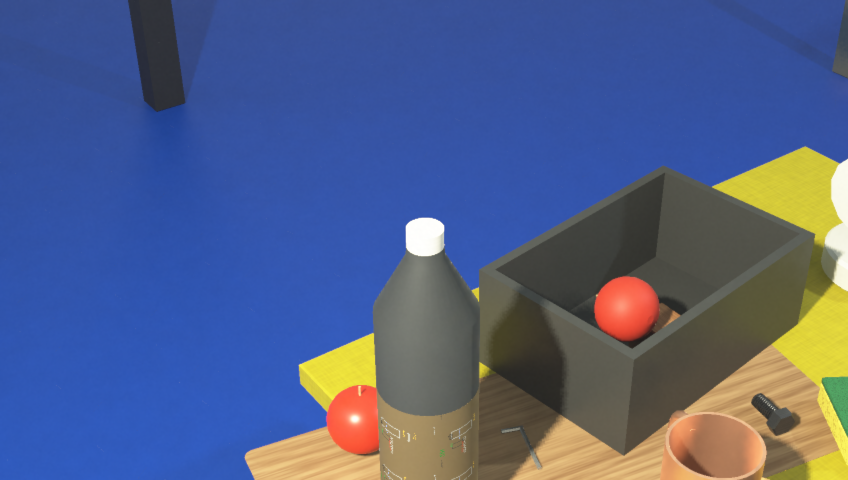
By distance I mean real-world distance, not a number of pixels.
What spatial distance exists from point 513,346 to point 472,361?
0.25m

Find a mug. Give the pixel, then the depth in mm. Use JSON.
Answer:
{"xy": [711, 448], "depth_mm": 1092}

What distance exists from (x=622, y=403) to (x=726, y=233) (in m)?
0.30

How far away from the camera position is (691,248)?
140.3cm

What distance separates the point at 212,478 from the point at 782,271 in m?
1.21

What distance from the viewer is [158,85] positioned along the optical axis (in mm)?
3247

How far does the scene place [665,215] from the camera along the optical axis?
55.65 inches

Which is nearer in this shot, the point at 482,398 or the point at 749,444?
the point at 749,444

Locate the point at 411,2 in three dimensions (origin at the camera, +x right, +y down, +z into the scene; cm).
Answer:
(-4.0, -76.1, 388.7)

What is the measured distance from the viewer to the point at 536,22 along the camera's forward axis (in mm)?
3742

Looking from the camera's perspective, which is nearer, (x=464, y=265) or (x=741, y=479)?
(x=741, y=479)

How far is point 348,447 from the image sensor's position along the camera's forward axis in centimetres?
115.9

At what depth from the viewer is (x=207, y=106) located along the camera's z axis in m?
3.31

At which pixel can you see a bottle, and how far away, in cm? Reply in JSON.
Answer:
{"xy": [427, 364], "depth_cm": 96.8}

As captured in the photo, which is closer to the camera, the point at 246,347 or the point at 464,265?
the point at 246,347

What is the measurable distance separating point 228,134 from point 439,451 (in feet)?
7.42

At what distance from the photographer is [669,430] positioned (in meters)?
1.05

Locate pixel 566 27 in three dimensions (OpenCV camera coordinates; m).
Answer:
(0.435, -0.649, 3.707)

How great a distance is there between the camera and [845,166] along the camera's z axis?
1344mm
